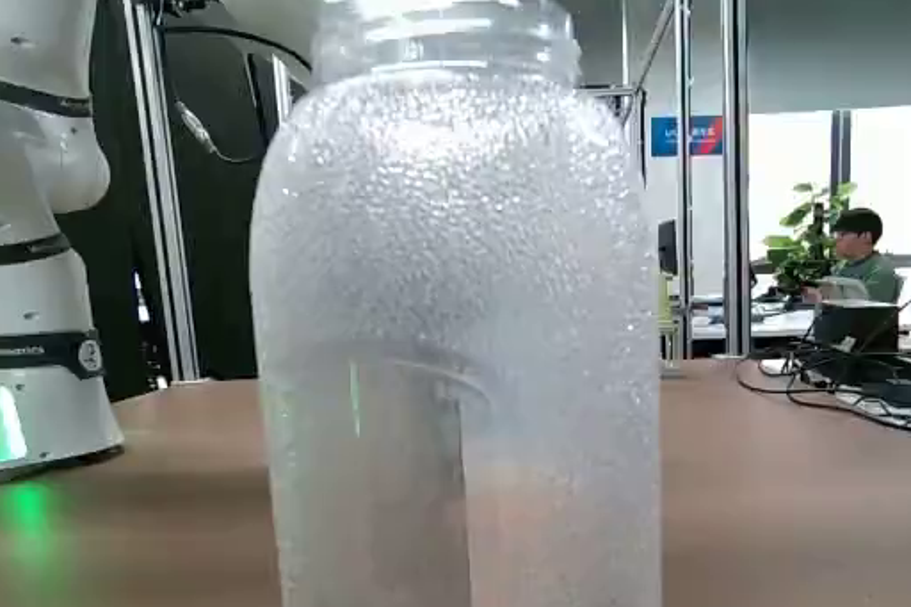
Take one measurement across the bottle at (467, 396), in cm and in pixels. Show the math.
Physical span: about 8.2 cm
Edges: (262, 402), (656, 391)
Span in the image = sqrt((656 - 262)^2 + (402 - 391)^2) = 394 px
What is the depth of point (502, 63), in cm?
12.8
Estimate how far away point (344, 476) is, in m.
0.13
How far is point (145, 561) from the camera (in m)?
0.49
